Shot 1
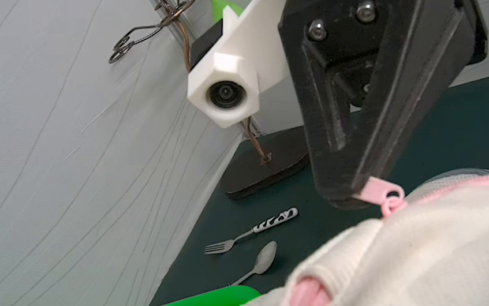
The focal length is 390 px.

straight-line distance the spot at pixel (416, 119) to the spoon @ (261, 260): 19.3 inches
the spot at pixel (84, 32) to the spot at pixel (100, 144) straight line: 7.4 inches
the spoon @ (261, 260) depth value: 22.9 inches
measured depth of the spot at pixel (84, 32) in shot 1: 28.4 inches
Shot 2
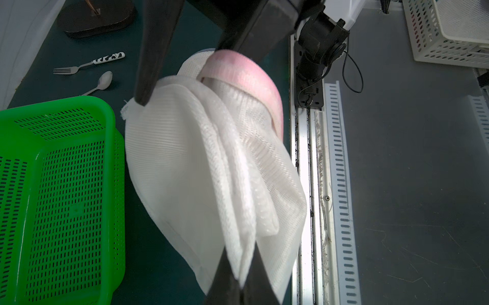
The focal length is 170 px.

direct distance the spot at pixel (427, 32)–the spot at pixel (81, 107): 32.6 inches
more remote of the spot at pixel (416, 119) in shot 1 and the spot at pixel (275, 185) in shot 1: the spot at pixel (275, 185) in shot 1
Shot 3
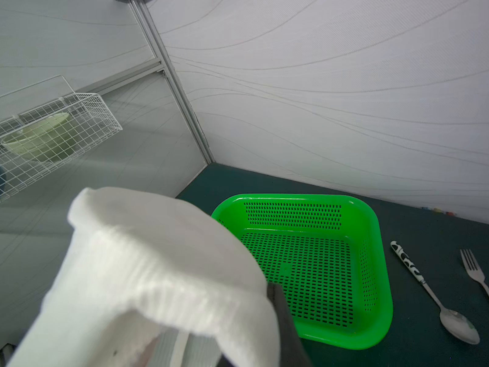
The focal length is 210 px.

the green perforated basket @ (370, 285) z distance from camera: 14.1 inches
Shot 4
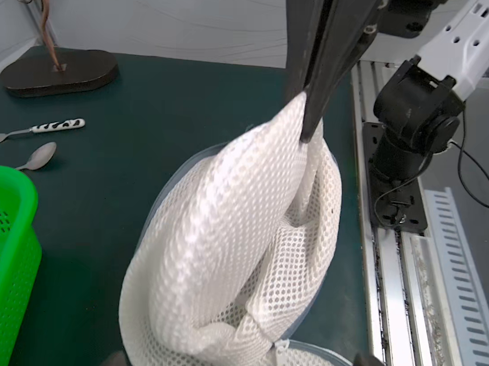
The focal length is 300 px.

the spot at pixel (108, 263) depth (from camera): 14.2 inches
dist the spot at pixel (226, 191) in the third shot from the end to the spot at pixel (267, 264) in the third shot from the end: 2.0 inches
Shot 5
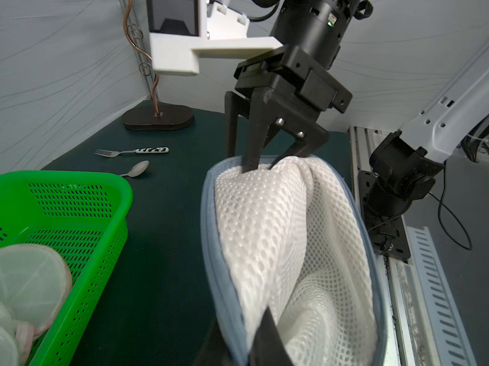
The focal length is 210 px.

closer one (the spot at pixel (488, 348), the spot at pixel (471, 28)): the spot at pixel (488, 348)
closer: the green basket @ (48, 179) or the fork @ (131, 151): the green basket
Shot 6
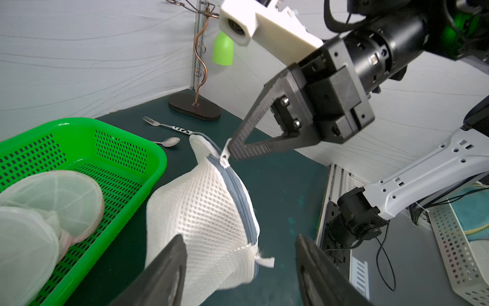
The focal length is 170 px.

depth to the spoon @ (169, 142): 20.7 inches
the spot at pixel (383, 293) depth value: 15.2 inches
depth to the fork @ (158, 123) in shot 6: 23.1 inches
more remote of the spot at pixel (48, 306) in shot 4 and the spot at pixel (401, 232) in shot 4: the spot at pixel (401, 232) in shot 4
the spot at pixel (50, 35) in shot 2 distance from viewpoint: 20.2 inches
